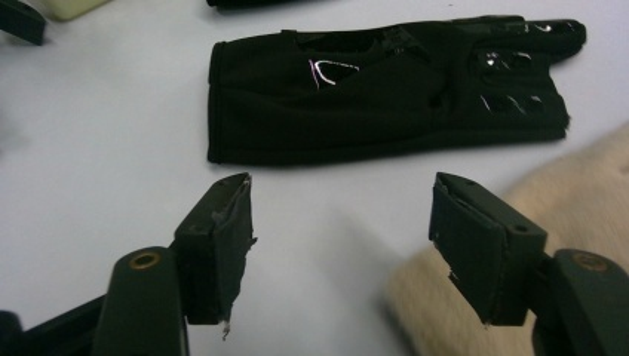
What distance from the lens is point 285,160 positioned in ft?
0.531

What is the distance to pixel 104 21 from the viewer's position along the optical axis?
0.765 ft

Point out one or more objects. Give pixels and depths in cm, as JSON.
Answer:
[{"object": "tan glove", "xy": [579, 184], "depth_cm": 13.6}, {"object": "black glove", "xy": [386, 92], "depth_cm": 17.3}]

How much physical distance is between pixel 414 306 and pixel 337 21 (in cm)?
19.1

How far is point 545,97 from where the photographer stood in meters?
0.171

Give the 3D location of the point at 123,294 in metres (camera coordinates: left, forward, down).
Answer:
(0.033, 0.055, 0.020)

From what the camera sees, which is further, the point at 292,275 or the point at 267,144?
the point at 267,144

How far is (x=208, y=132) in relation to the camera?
0.172m

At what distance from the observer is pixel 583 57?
0.645ft

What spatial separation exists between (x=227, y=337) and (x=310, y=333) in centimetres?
3.2

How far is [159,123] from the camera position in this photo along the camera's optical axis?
7.18 inches

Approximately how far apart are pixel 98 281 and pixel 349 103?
0.144 m

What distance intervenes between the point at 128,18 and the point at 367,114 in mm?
196

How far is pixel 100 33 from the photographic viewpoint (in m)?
0.226

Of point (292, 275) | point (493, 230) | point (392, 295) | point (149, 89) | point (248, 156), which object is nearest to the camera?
point (493, 230)

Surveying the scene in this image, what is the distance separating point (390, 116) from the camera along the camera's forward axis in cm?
16.4

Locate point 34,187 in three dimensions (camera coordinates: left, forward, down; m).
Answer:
(0.143, 0.164, 0.005)
